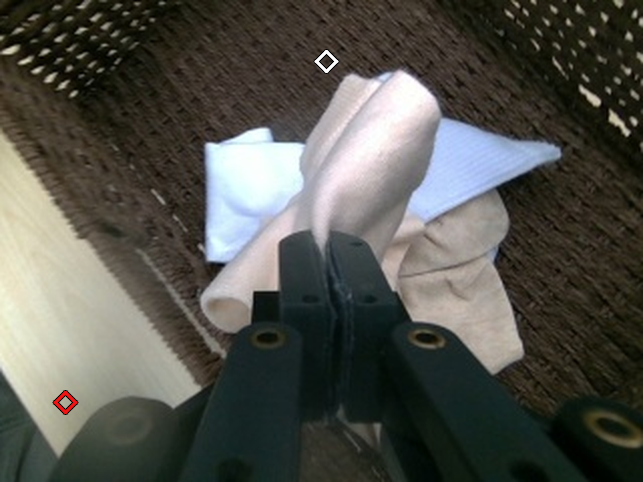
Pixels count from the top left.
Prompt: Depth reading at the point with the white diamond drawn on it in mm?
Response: 301 mm

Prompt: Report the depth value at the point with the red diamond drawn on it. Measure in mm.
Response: 283 mm

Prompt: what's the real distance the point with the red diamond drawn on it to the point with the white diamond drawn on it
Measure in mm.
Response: 295 mm

